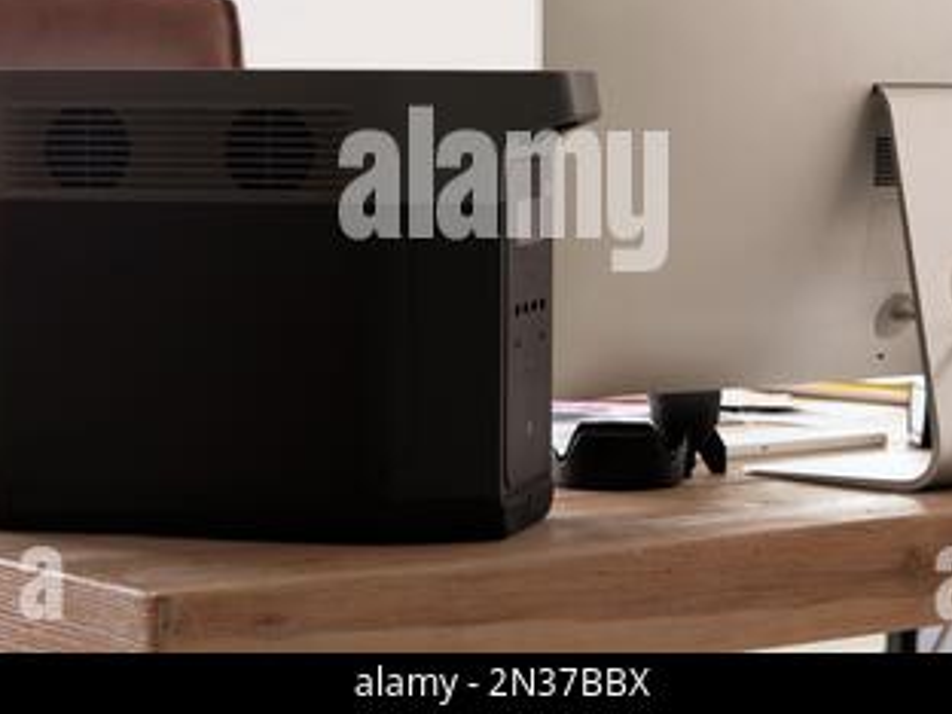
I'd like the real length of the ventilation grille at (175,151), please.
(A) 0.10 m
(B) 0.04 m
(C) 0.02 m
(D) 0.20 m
(D) 0.20 m

